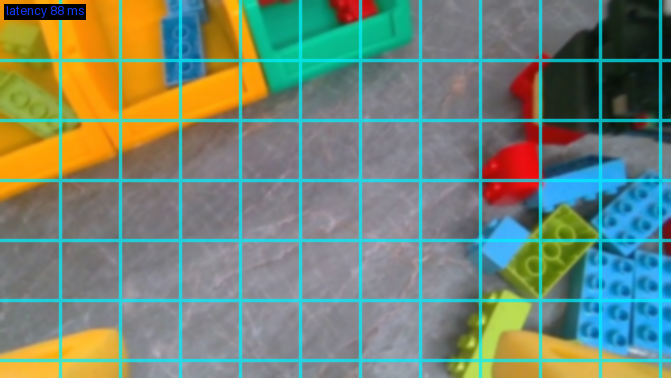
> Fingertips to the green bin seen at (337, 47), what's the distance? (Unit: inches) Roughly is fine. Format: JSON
{"estimate_in": 11}
